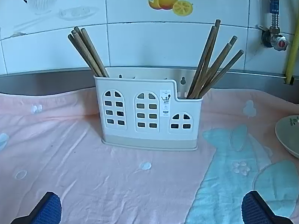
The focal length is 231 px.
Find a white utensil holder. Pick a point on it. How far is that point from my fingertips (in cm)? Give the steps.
Where the fingertips would meet: pixel (151, 193), depth ≈ 12.9 cm
White utensil holder: pixel (148, 115), depth ≈ 41.0 cm
Forward = object depth − fingertip depth = 41.0 − 12.9 = 28.1 cm
Right of the fingertips ≈ -0.4 cm
Down from the fingertips ≈ -6.3 cm
Straight-line distance = √(forward² + right² + down²) = √(28.1² + (-0.4)² + (-6.3)²) = 28.8 cm
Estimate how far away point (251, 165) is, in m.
0.395
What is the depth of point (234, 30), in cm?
47.0
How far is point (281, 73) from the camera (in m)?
0.506
